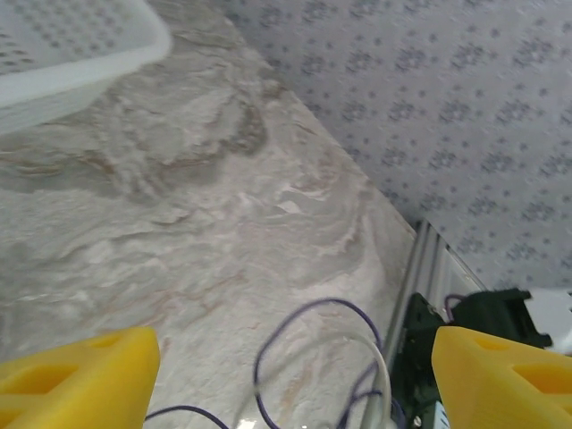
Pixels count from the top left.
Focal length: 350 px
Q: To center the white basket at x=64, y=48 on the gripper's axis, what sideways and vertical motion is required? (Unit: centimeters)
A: 21.0 cm left and 7.2 cm up
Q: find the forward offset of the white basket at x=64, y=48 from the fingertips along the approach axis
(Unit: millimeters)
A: 279 mm
